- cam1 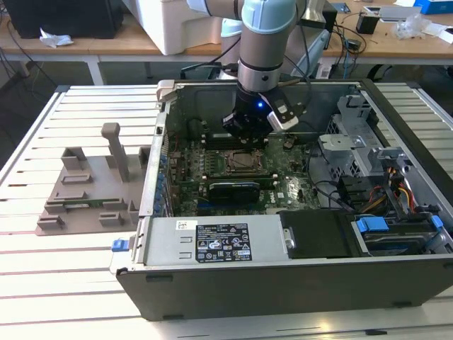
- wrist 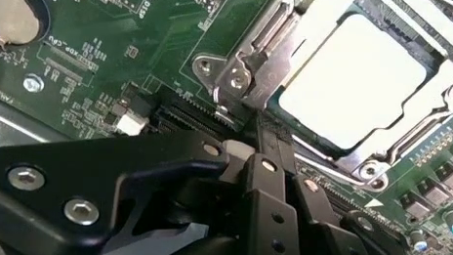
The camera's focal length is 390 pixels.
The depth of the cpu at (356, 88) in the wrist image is 14.4 centimetres.
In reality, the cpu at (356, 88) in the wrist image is 4.4 centimetres wide.
